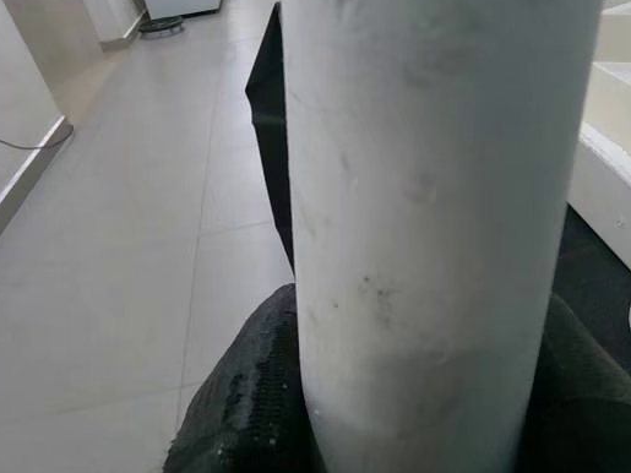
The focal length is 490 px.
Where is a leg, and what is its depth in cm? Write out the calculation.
Location: (438, 213)
Edge pixels: (293, 238), (560, 238)
Apparent span = 560 - 293 = 267 px
Actual span ≈ 3.2 cm
Depth = focal length * actual span / apparent span = 490 * 3.2 / 267 = 5.9 cm
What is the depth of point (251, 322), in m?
0.076
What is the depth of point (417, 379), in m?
0.054
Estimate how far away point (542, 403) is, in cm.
6.2
